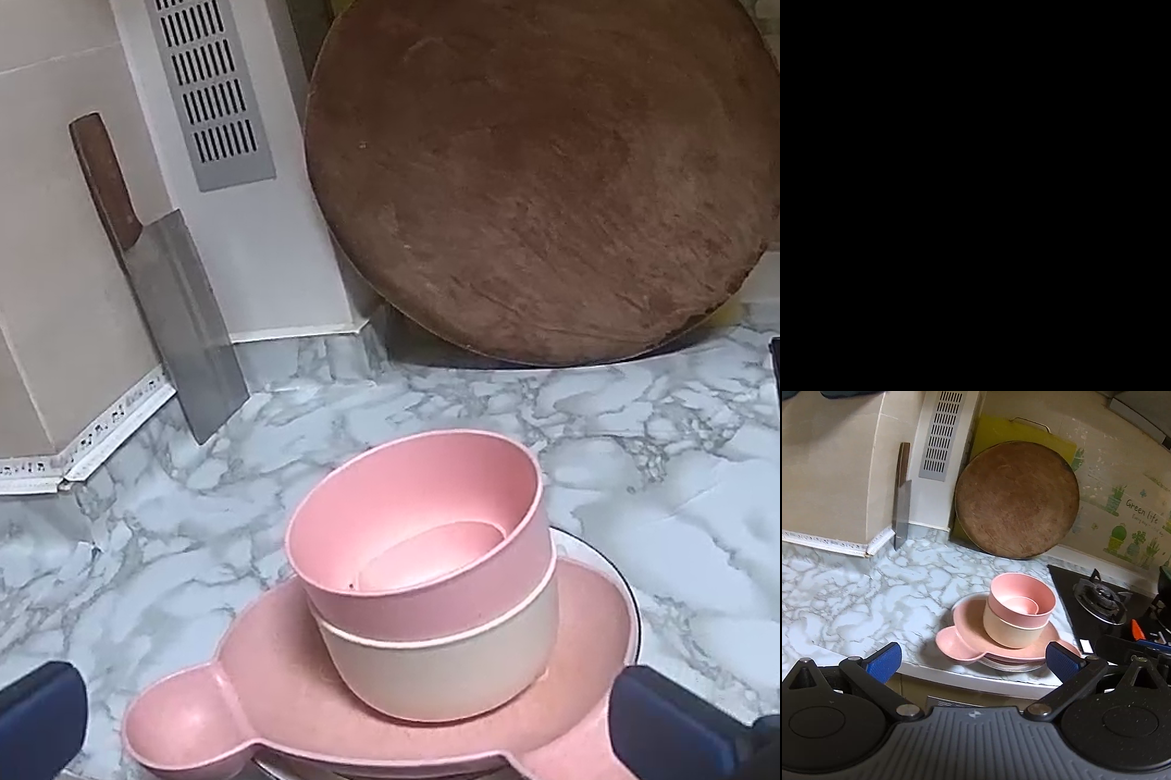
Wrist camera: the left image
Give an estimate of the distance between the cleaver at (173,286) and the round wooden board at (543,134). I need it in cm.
33.1 centimeters
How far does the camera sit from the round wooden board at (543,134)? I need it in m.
0.580 meters
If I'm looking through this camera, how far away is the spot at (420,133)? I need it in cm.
59.9 centimeters
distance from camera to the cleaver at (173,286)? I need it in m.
0.677 meters
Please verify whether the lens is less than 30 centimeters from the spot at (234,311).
no
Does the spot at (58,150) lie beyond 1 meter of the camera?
no
